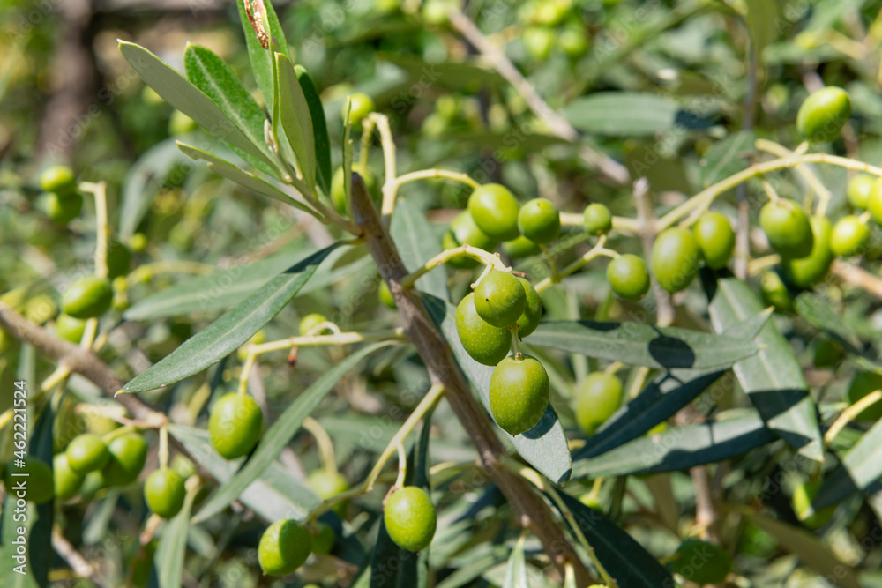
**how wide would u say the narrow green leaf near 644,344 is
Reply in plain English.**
The physical width of the narrow green leaf near 644,344 comes out to 0.01 metres.

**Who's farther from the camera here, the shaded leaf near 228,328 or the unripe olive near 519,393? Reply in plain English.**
When the shaded leaf near 228,328 and the unripe olive near 519,393 are compared by camera distance, the farther is the shaded leaf.

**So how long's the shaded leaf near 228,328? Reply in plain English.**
Measured end to end, the shaded leaf near 228,328 is approximately 0.07 metres.

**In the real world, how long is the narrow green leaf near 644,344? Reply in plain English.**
Measured end to end, the narrow green leaf near 644,344 is approximately 0.06 metres.

